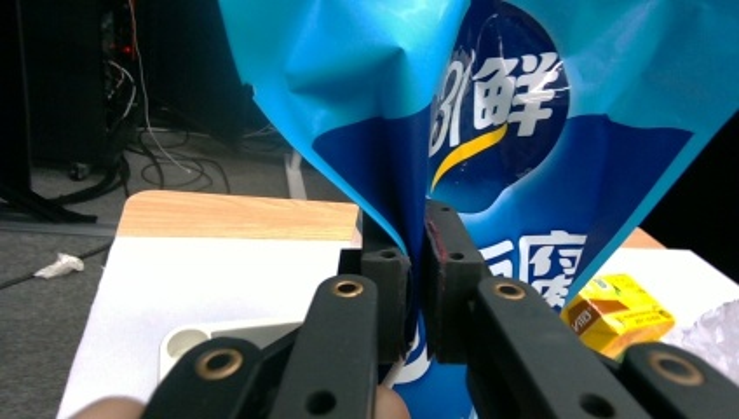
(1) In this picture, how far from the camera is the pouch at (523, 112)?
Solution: 11.7 cm
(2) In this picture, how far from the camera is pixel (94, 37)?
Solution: 107.5 cm
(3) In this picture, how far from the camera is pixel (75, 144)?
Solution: 119.8 cm
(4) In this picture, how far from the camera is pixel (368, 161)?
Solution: 8.6 cm
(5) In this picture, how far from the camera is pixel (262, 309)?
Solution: 27.9 cm
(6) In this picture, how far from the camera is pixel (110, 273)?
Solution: 26.1 cm
